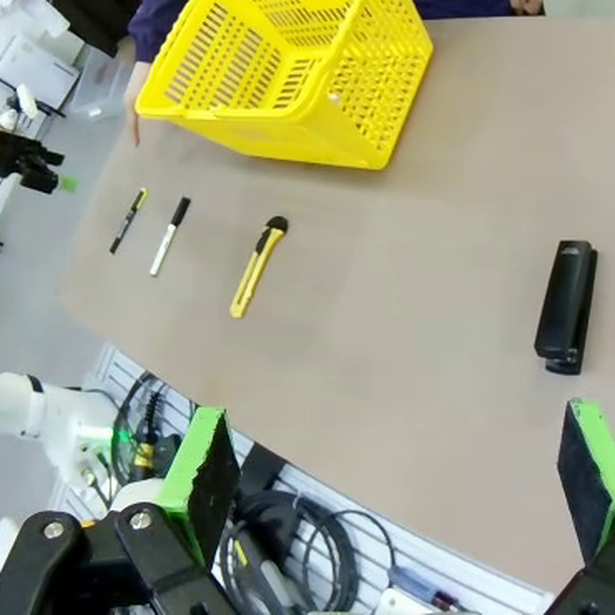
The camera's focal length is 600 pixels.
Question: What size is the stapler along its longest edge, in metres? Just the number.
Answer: 0.122

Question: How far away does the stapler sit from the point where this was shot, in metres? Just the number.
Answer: 0.500

